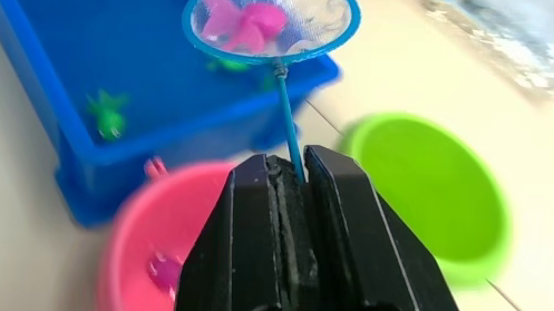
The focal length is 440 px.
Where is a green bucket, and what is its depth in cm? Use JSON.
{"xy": [428, 175], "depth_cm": 32.9}
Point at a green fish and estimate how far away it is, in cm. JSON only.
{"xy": [109, 119], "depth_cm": 29.6}
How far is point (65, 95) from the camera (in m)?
0.229
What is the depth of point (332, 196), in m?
0.069
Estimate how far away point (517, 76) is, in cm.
57.7
